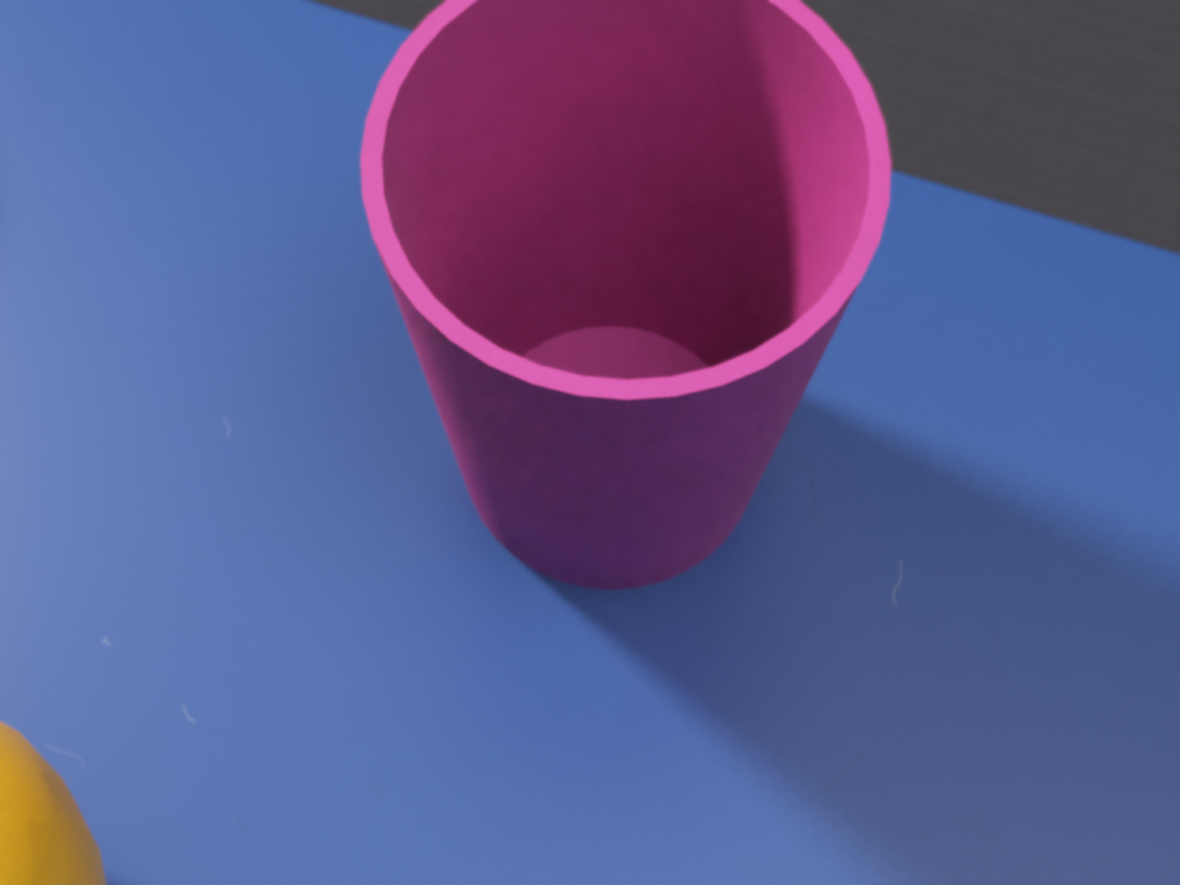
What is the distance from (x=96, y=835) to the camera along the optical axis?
414mm

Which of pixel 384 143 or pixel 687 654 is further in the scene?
pixel 687 654

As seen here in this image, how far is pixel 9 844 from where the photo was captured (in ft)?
1.148

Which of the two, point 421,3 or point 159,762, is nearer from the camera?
point 159,762

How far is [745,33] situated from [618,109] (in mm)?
32

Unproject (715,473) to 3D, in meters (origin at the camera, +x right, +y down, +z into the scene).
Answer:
(0.019, 0.005, 0.381)

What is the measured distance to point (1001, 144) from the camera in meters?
0.752

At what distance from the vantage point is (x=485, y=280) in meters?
0.419

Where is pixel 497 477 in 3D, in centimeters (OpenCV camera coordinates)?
(-1.5, 0.6, 39.3)

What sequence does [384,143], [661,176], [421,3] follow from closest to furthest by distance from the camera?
[384,143] → [661,176] → [421,3]

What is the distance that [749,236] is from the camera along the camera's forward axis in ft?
1.344

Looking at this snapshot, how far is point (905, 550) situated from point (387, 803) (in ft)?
0.334

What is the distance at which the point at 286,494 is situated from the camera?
1.446 ft

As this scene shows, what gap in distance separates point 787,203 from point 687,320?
5.3cm

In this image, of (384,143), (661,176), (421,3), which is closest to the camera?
(384,143)

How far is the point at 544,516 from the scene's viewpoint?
399 mm

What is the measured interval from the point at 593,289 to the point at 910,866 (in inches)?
4.55

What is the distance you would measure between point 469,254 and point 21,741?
108 mm

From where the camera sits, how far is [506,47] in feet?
1.237

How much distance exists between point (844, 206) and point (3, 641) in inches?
6.61

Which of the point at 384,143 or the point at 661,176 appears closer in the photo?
the point at 384,143

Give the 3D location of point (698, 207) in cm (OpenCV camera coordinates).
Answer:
(1.8, -4.0, 41.4)

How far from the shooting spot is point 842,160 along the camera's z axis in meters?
0.367
